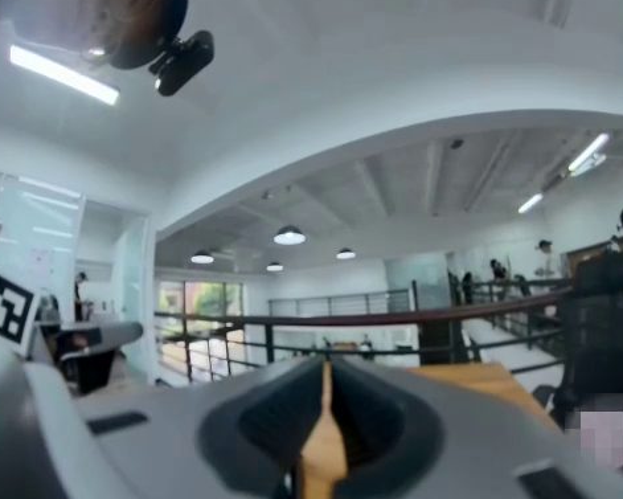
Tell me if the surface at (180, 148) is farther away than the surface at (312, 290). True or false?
false

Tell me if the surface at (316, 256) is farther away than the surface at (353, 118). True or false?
true

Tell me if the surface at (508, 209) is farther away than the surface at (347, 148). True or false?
true

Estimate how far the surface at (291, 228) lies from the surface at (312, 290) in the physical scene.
~4.39 meters

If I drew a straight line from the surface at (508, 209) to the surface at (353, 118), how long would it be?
approx 7.17 meters

